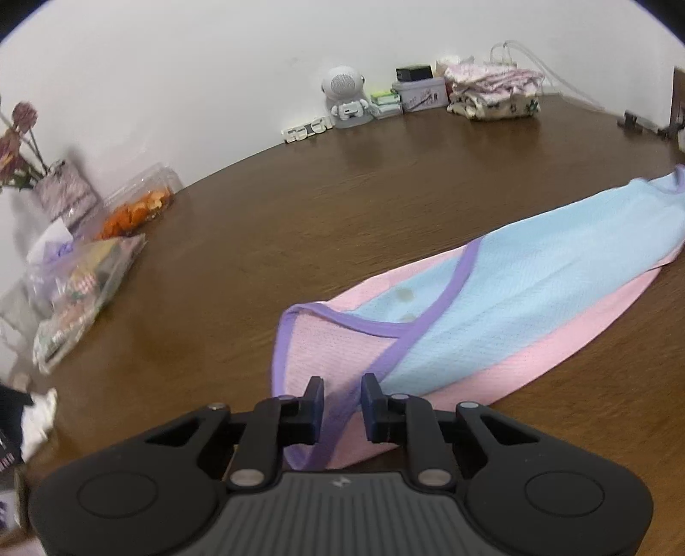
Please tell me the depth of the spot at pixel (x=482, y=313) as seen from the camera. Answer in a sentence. The spot at pixel (x=482, y=313) sits 18.9 centimeters from the camera.
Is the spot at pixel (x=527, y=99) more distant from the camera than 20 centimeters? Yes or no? Yes.
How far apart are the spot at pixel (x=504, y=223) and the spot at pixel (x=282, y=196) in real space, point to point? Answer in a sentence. The estimated distance from the spot at pixel (x=282, y=196) to the spot at pixel (x=504, y=223) is 28.3 centimeters.
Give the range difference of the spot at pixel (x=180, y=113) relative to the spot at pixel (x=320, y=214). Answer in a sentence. The additional distance from the camera to the spot at pixel (x=180, y=113), beyond the spot at pixel (x=320, y=214), is 19.8 centimeters.
